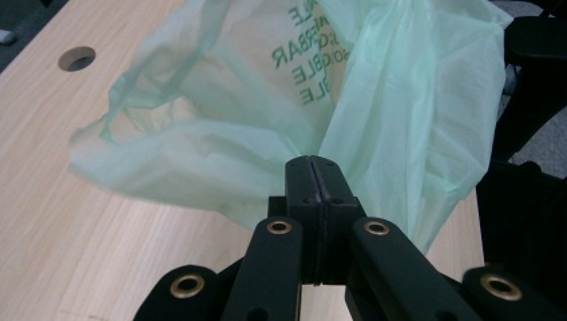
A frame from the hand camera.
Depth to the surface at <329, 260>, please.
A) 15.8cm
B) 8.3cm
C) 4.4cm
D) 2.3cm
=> B)
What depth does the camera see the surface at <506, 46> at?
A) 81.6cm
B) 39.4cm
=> B)
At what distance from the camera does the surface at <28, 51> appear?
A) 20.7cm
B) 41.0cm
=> B)
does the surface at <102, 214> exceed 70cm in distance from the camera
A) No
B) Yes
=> A)
